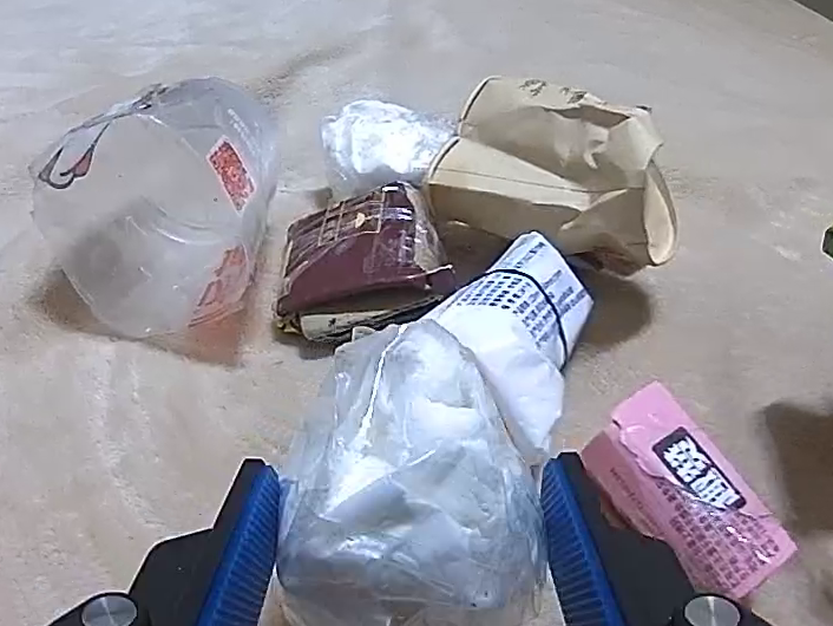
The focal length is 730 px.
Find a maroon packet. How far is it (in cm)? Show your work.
Pixel: (362, 260)
Edge pixels: (280, 292), (438, 235)
Size in the image = √((438 - 280)² + (292 - 235)²) = 168 px
Physical size ≈ 5.6 cm
Distance = focal length × physical size / size in the image = 730 × 5.6 / 168 = 24.3 cm
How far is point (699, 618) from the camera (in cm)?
7.4
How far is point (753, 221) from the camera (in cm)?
34.3
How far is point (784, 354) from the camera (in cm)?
26.1
